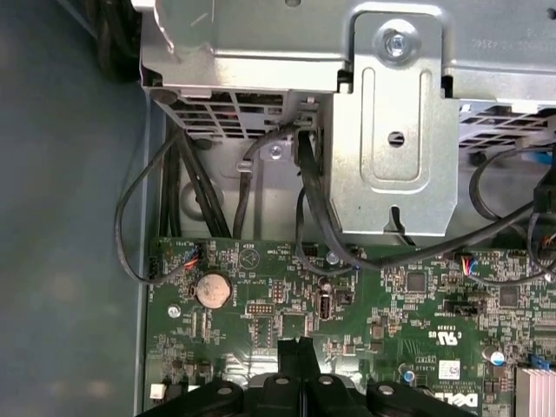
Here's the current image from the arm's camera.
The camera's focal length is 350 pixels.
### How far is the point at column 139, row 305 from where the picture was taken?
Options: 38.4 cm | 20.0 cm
20.0 cm

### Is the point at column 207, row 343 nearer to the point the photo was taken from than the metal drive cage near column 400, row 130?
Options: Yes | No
No

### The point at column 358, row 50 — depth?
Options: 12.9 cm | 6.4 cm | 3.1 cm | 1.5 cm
12.9 cm

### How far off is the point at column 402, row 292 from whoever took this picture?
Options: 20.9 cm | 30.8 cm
20.9 cm

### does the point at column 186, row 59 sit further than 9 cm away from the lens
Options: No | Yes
Yes

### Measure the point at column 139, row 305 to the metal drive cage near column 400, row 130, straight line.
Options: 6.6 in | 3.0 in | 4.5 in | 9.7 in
6.6 in

